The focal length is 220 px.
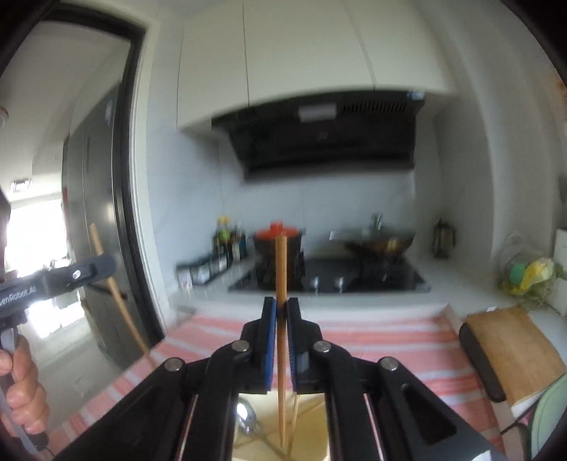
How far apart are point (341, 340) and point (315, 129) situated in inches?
32.74

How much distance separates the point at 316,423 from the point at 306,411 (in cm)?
2.5

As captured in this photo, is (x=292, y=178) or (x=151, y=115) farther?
(x=292, y=178)

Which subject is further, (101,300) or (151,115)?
(101,300)

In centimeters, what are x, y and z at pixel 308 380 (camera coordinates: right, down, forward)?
(1.3, 6.0, 8.3)

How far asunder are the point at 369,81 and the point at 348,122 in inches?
9.30

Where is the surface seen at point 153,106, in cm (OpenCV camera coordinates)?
(-52.9, -58.4, 66.6)

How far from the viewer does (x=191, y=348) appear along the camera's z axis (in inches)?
21.06

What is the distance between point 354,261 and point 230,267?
0.615 m

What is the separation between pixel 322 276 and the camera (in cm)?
85.0

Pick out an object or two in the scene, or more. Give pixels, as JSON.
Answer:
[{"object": "wooden cutting board", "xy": [514, 351]}]

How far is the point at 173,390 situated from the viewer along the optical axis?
6.6cm

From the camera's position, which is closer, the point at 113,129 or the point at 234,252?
the point at 113,129

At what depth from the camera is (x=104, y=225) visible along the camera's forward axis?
0.775 m

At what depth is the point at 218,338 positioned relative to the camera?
587 mm

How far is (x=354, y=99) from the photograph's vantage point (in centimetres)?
63.0

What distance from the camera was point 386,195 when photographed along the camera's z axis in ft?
3.281

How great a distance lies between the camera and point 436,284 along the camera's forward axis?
0.622m
